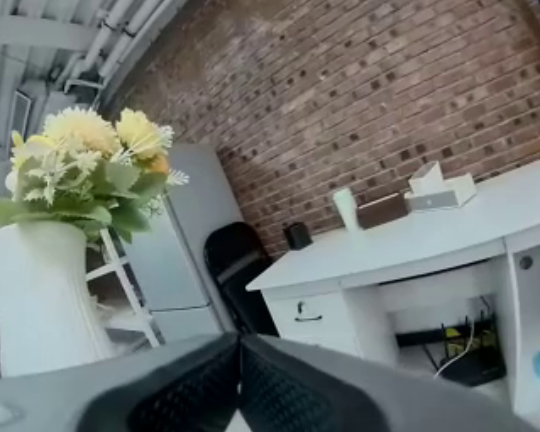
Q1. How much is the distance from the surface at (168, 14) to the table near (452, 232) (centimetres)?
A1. roughly 217.4 centimetres

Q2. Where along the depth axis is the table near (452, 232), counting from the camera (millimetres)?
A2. Maybe 687 millimetres.

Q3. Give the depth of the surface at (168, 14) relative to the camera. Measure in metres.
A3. About 1.519 metres.

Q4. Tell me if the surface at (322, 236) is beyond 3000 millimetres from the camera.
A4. no

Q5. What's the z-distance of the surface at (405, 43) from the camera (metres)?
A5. I'd say 1.005 metres.

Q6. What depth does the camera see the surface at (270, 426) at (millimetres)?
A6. Around 82 millimetres.

